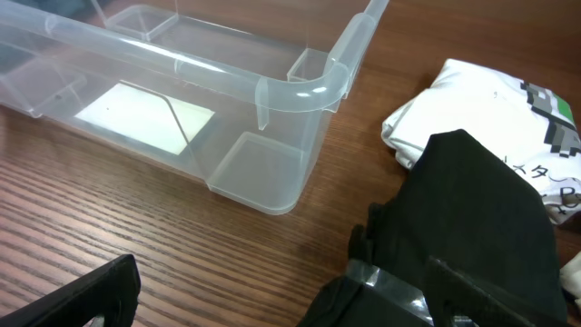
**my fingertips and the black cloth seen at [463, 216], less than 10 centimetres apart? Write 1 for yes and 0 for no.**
0

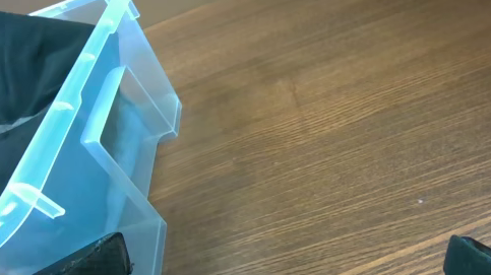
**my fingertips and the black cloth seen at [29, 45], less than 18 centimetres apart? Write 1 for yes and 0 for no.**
0

